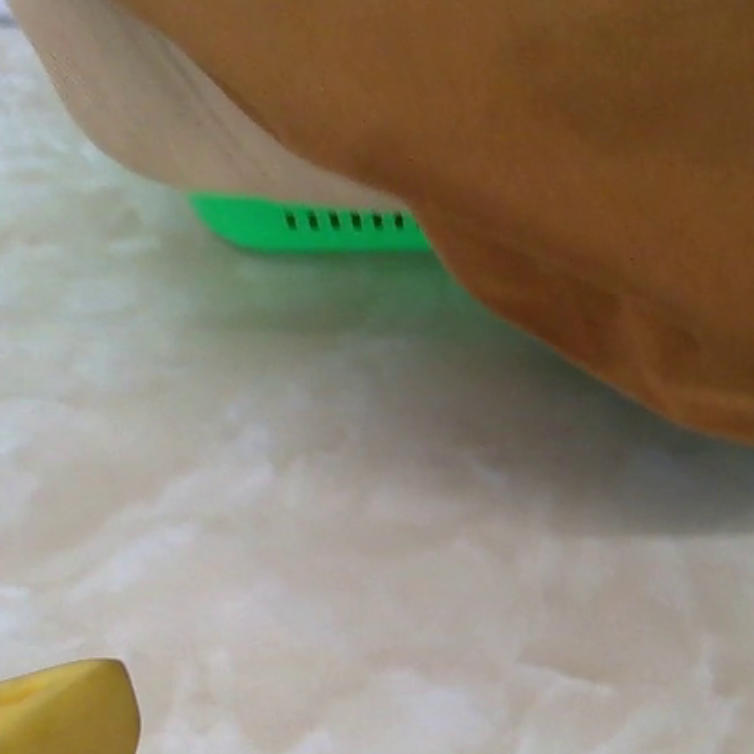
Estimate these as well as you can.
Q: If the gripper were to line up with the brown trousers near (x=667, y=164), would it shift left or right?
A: I'm going with right.
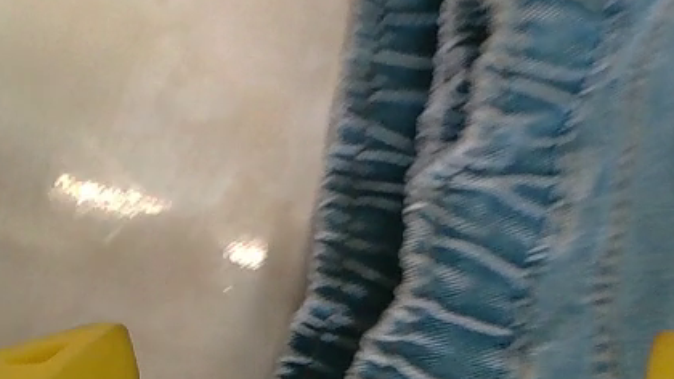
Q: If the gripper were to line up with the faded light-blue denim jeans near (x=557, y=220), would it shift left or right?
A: I'm going with right.
